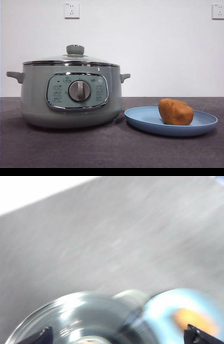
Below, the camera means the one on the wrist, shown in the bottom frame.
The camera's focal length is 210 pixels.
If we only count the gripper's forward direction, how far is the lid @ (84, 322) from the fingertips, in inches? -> around 8.8 in
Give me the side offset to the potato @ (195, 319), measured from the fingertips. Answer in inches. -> 6.5 in right
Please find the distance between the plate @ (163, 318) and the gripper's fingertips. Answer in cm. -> around 40.3 cm
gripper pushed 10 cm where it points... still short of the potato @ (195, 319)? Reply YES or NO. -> YES
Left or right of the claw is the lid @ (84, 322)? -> left
